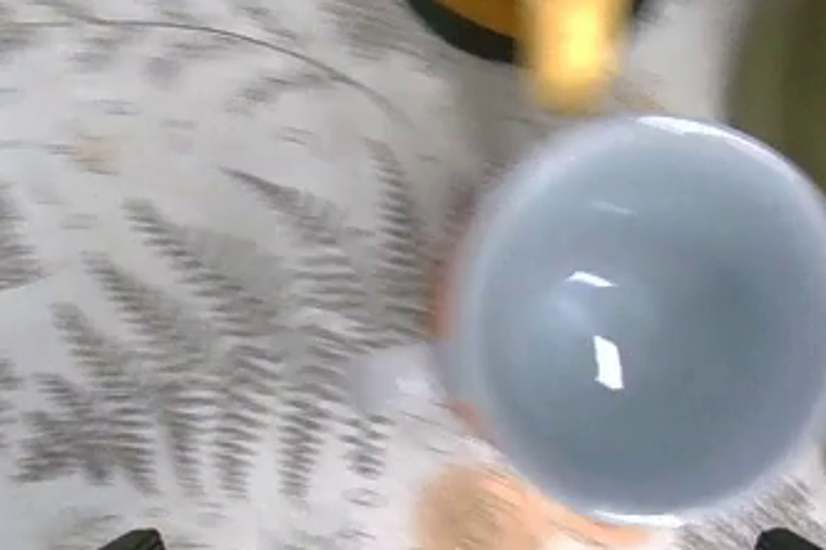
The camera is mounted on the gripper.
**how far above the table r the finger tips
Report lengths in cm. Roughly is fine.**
roughly 18 cm

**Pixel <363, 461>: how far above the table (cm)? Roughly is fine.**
roughly 0 cm

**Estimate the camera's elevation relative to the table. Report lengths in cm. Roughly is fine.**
roughly 32 cm

